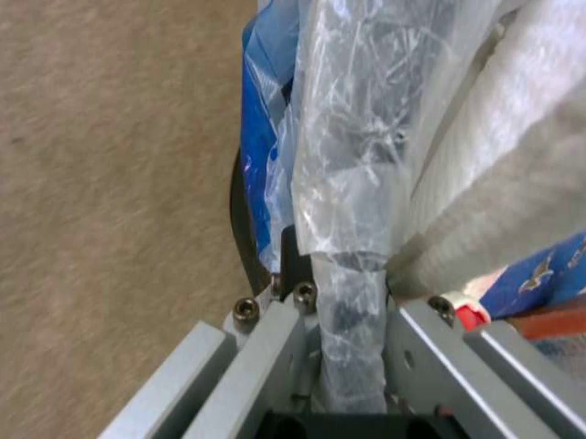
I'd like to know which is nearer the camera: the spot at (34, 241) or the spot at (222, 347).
The spot at (222, 347)
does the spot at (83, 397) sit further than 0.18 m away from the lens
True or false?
True
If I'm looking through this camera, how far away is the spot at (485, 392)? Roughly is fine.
0.06 m
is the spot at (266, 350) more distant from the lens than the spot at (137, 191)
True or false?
False
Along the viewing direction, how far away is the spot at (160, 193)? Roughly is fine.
0.34 m
